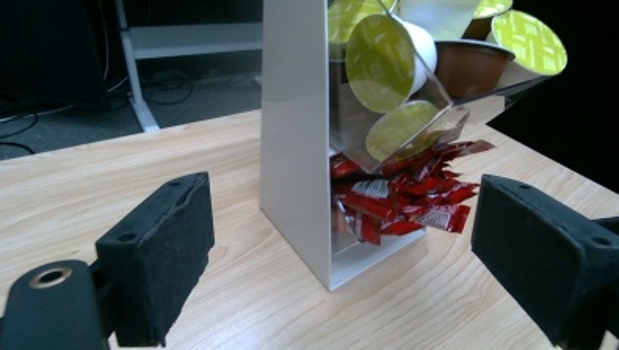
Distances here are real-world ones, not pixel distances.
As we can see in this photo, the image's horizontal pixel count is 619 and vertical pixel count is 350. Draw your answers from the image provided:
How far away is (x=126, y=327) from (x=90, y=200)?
1.130 ft

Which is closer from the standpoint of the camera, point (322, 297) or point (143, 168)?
point (322, 297)

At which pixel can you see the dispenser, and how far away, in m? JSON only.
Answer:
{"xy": [295, 126], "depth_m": 0.265}

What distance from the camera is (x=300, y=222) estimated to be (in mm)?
306

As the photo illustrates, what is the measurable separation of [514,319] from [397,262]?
11.1 centimetres

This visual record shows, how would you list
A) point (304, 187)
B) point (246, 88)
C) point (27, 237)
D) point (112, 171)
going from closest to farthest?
1. point (304, 187)
2. point (27, 237)
3. point (112, 171)
4. point (246, 88)

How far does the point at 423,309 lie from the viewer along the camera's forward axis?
0.299 m

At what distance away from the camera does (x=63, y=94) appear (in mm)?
1403

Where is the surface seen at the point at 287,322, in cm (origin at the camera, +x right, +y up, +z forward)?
(-1.8, -11.9, 27.6)

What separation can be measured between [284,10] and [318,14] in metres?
0.038

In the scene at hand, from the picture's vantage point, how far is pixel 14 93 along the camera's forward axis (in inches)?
55.13

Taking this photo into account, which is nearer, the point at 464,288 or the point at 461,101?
the point at 461,101

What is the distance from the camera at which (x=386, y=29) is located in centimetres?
17.6

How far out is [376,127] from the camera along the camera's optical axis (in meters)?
0.206

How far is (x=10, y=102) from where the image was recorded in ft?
5.126

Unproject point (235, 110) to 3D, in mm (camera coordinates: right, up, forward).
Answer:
(-388, 340, 1796)

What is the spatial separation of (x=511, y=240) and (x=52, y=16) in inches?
63.03

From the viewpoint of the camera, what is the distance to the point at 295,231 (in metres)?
0.319
